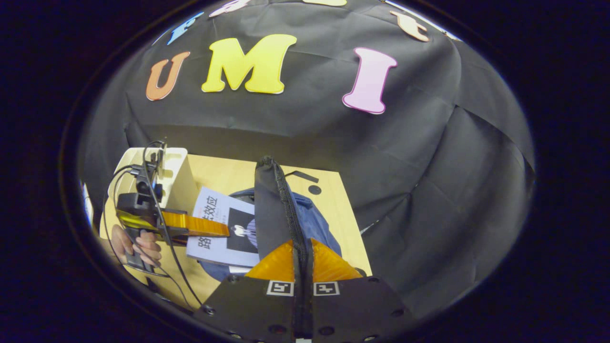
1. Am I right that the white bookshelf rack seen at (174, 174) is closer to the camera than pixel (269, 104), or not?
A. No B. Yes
B.
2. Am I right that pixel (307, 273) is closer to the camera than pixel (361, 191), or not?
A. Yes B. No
A.
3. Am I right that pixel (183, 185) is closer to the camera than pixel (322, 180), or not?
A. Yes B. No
A.
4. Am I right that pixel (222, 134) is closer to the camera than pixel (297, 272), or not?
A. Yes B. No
B.
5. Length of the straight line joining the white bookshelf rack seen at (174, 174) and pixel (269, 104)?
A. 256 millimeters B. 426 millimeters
B.
